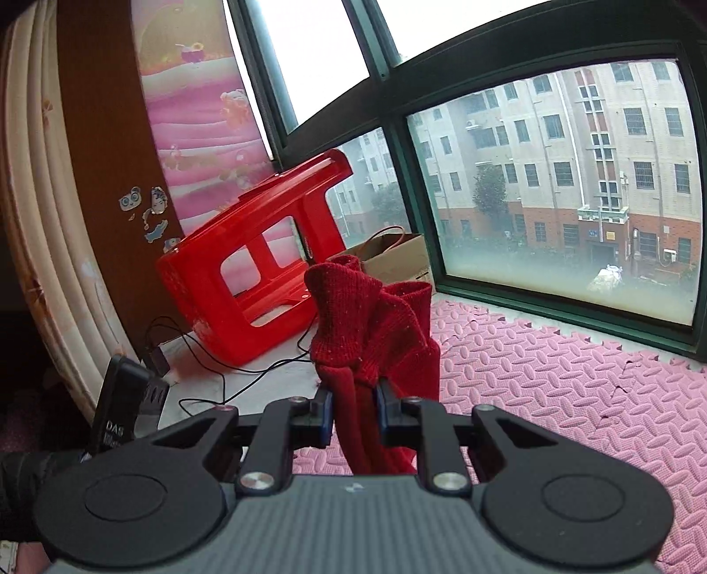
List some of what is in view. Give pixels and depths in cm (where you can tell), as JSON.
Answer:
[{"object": "long red knitted garment", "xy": [370, 326]}, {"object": "red plastic stool", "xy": [260, 273], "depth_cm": 100.2}]

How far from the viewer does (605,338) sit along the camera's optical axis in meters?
0.389

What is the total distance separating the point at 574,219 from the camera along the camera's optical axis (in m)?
0.426

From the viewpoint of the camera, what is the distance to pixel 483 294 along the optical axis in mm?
629

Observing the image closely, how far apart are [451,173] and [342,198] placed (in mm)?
413

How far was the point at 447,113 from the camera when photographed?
529 mm

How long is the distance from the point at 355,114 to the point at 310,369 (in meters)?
0.597

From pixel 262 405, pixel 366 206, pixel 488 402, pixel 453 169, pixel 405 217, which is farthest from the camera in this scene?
pixel 366 206

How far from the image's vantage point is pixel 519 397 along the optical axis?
0.355m

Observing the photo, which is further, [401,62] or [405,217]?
[405,217]

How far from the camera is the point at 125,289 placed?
2.815 feet

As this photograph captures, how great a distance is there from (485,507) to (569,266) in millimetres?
554

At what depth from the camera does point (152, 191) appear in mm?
847

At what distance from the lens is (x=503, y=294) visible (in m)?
0.594

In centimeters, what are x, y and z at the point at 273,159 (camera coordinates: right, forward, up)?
(-29.8, 112.5, 55.2)

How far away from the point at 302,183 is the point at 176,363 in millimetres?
567

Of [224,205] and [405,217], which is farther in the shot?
[224,205]

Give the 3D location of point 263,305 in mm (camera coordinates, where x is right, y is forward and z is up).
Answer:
(-272, 977, 1)
